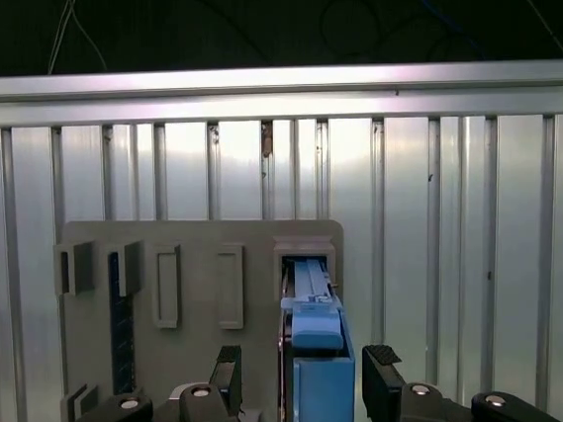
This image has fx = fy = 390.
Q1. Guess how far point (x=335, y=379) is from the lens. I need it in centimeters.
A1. 13.2 cm.

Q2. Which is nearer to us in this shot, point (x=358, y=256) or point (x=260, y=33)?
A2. Point (x=358, y=256).

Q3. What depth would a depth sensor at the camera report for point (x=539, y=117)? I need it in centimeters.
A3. 27.6 cm.

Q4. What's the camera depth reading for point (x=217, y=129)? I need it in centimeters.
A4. 29.3 cm.

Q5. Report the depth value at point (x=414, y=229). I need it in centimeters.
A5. 28.6 cm.

